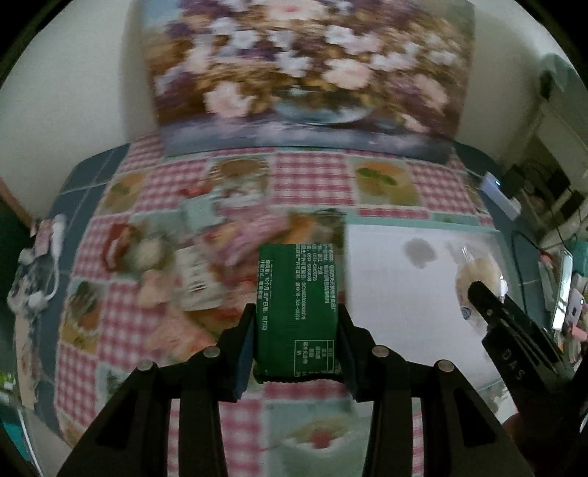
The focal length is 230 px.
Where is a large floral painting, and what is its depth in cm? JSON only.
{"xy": [305, 73], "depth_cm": 27.6}
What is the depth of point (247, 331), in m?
0.092
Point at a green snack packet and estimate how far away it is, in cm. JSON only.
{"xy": [294, 279], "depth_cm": 11.0}
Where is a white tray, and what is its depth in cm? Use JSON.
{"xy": [397, 308], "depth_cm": 24.1}
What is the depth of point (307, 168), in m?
0.349
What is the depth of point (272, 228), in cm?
26.2
